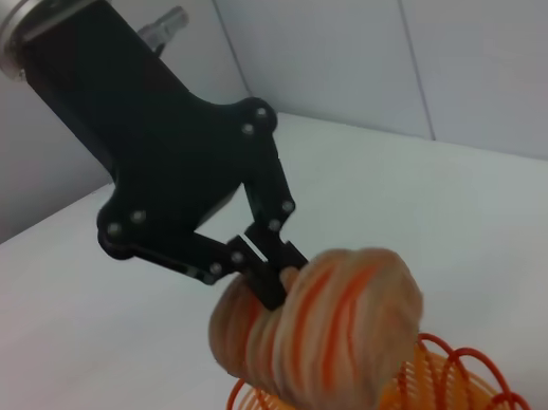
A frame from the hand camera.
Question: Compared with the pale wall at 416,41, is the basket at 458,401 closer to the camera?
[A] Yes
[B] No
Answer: A

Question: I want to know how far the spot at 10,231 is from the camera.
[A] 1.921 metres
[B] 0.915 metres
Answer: B

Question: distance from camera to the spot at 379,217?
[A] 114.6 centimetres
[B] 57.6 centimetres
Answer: B

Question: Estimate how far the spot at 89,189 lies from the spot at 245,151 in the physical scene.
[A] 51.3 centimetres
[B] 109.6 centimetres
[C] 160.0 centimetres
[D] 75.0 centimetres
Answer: D

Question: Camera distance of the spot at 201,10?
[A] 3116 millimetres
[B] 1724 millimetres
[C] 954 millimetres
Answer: C

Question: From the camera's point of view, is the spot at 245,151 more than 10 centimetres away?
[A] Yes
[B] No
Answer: A

